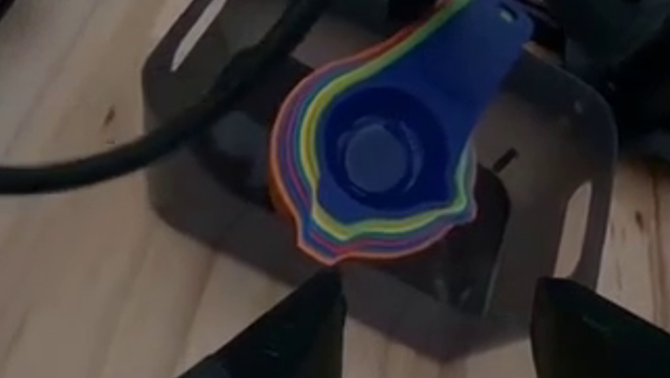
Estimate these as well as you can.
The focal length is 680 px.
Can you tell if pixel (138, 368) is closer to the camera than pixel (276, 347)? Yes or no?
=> no
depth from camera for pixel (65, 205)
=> 30.1 centimetres
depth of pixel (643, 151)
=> 43.0 centimetres
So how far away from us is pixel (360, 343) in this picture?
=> 31.5 centimetres
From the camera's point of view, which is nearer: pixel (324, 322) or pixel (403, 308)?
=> pixel (324, 322)
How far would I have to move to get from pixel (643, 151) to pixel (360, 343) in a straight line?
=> 24.3 centimetres
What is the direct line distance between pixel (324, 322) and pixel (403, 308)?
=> 23.2 centimetres
